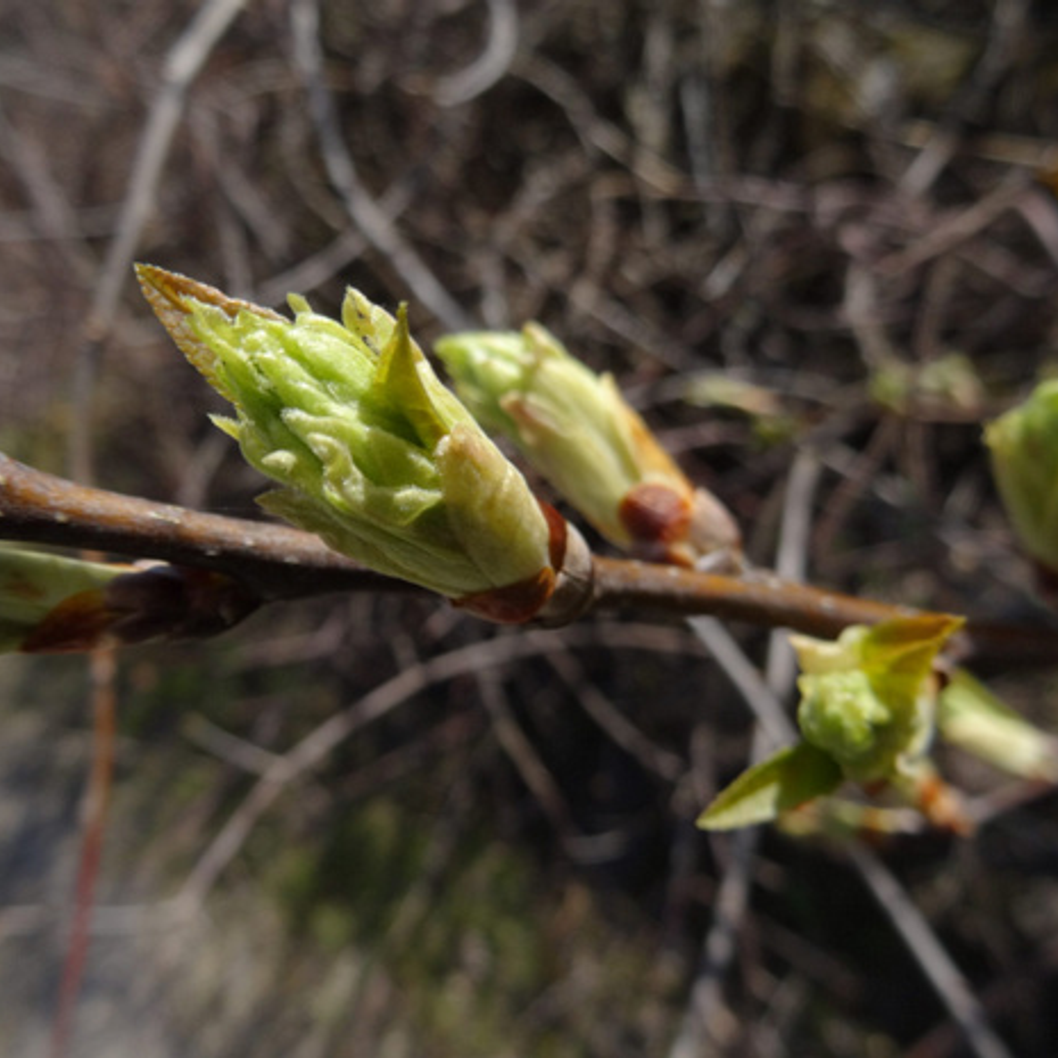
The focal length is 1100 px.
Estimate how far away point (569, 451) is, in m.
0.06
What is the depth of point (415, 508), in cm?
4.4
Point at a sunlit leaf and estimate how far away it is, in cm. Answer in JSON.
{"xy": [772, 788], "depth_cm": 5.5}
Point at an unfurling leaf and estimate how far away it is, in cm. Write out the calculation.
Location: (367, 444)
Edge pixels: (139, 267), (544, 594)
Apparent size = √((544 − 139)² + (594 − 267)²) = 521 px
Actual size ≈ 2.1 cm
Distance = focal length × actual size ÷ apparent size = 1100 × 2.1 ÷ 521 = 4.4 cm
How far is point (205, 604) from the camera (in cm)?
5.1
